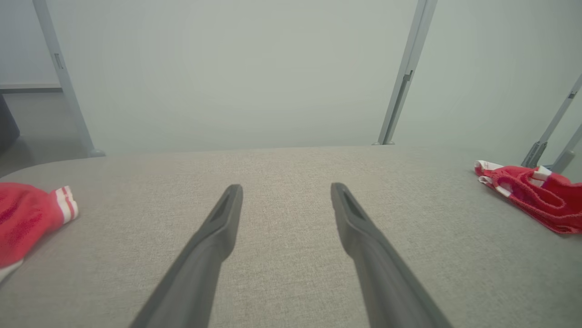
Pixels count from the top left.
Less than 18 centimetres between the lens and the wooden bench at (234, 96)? not in frame
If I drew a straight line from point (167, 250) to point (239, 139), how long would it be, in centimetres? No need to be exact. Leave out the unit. 50
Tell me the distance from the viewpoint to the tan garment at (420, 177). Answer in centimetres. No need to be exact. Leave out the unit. tan garment not found
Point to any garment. (536, 191)
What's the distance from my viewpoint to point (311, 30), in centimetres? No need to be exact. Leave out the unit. 60
